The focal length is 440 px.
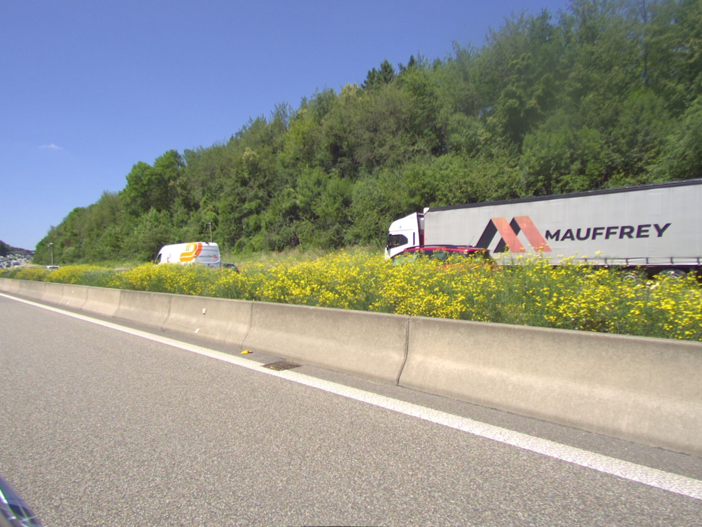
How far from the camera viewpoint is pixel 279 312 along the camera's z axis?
7278mm

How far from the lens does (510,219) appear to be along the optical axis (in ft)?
65.8

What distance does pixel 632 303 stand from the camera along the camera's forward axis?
4501 millimetres

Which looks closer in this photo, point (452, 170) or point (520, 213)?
point (520, 213)

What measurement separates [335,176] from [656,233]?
4339 cm

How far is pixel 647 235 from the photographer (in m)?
16.5

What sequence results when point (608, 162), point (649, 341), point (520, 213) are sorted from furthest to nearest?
point (608, 162) → point (520, 213) → point (649, 341)

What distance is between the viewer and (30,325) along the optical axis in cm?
1135

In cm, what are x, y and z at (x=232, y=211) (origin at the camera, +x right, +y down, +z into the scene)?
(-1750, -740, 6422)

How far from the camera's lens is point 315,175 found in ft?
158

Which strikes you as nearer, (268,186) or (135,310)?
(135,310)

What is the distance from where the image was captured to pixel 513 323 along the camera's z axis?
470 centimetres

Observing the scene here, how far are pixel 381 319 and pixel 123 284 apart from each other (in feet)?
35.9

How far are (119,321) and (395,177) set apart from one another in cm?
3155

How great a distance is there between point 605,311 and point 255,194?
6097 centimetres

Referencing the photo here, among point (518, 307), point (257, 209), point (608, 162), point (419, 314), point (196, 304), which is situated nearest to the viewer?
point (518, 307)

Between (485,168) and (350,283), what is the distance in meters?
30.8

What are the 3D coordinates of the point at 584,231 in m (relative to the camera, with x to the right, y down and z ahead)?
(9.40, -1.26, 17.92)

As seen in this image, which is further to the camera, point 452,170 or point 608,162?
point 452,170

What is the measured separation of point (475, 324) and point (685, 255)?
15006 millimetres

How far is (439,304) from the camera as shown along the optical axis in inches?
225

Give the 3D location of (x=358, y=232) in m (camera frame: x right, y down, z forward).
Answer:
(0.69, -2.87, 41.41)

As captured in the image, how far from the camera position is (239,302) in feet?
26.7
